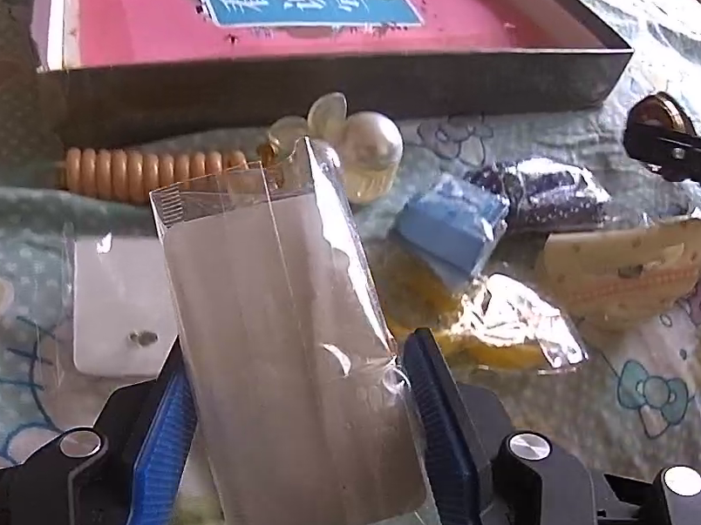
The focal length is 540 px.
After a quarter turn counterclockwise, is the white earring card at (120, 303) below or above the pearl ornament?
below
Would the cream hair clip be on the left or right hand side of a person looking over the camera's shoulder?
right
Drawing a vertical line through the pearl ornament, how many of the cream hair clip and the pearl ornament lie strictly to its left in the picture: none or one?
none
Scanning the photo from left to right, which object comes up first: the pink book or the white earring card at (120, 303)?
the white earring card
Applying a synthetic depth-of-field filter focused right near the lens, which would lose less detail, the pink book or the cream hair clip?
the cream hair clip
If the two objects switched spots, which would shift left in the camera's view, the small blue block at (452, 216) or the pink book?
the small blue block
